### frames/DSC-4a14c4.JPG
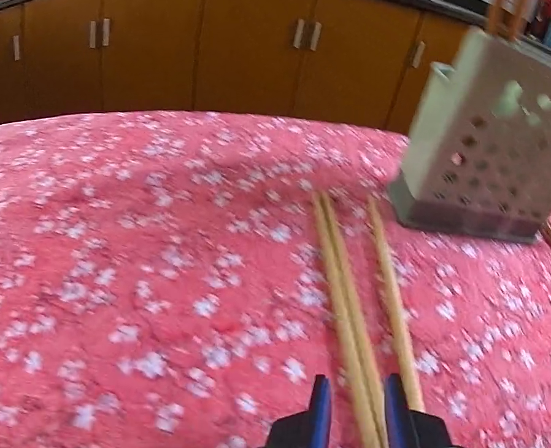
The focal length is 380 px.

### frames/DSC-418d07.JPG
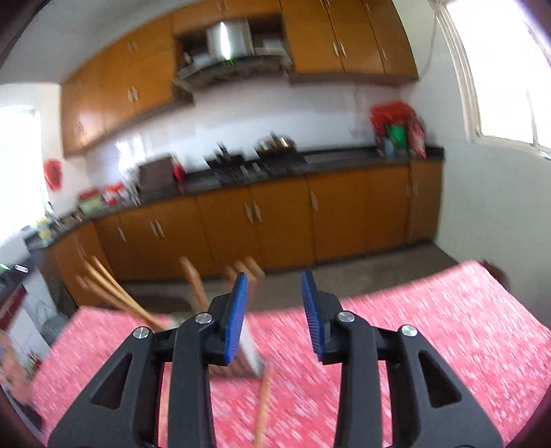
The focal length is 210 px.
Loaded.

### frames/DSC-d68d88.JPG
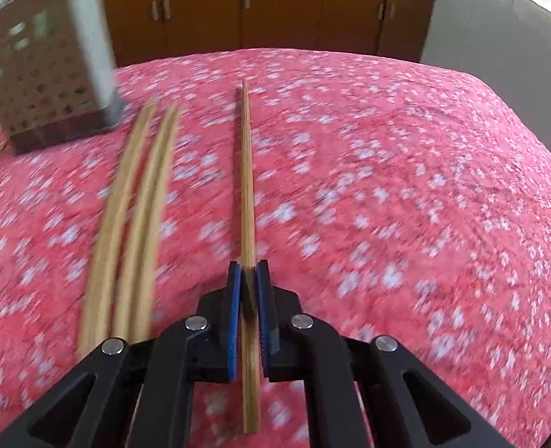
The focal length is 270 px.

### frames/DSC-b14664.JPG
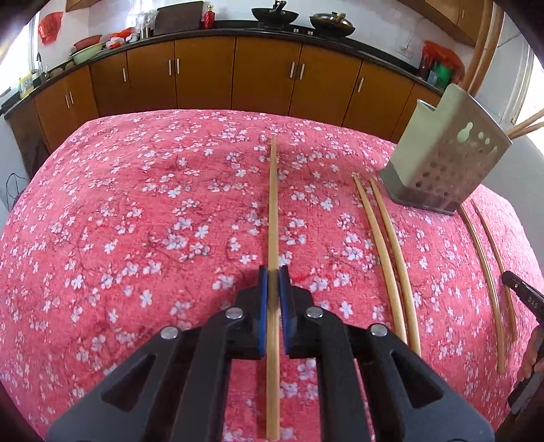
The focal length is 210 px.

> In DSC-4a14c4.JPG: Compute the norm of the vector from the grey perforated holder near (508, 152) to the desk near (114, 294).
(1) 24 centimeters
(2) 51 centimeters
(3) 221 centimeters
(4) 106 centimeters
(1)
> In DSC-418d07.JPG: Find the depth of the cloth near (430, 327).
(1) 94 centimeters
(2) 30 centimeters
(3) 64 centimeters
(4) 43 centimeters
(2)
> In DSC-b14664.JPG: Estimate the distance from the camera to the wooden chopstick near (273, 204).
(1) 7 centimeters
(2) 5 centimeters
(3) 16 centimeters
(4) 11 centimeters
(3)
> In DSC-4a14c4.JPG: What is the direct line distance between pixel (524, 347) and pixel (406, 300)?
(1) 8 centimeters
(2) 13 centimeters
(1)
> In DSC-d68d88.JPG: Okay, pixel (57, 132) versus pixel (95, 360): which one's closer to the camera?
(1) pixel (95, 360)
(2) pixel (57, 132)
(1)
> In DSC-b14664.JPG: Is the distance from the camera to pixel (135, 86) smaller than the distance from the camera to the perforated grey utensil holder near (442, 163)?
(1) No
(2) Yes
(1)
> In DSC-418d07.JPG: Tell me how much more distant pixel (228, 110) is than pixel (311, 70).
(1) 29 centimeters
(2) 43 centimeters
(2)
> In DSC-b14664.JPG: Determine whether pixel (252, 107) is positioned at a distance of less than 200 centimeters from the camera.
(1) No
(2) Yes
(2)
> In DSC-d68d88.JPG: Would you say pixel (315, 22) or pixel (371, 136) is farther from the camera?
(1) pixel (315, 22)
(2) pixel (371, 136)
(1)
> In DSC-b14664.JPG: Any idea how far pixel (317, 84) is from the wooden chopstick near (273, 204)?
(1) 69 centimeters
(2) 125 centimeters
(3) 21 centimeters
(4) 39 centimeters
(2)
